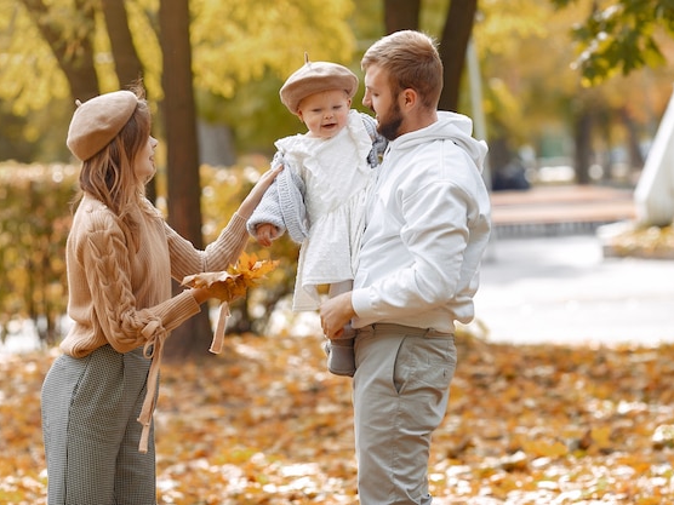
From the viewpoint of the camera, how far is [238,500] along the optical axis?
8.76 meters

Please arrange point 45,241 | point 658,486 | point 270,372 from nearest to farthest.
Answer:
point 658,486 < point 270,372 < point 45,241

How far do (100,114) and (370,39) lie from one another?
30.8m

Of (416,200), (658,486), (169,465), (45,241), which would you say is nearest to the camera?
(416,200)

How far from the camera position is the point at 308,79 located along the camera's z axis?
5.54 meters

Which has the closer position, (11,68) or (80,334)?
(80,334)

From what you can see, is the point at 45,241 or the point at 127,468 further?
the point at 45,241

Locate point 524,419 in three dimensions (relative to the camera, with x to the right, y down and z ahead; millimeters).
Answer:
(1190, 1063, 11603)

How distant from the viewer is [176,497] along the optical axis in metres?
8.88

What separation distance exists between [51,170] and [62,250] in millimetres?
861

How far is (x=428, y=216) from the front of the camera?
5.11 m

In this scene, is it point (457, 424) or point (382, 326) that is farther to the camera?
point (457, 424)

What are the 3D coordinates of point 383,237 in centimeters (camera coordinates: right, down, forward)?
(14, -4, 540)

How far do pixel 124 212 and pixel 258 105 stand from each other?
107 feet

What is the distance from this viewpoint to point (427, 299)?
16.8 ft

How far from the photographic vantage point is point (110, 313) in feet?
17.6

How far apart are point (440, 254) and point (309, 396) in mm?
8127

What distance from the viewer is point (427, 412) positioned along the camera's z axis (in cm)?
546

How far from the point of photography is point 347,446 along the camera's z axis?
10839 millimetres

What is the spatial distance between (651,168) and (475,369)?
20330 mm

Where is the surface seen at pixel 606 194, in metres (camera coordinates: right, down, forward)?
(7.63, -1.65, 51.61)

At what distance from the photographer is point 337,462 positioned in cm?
1011

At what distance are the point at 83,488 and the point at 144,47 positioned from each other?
40.0 feet
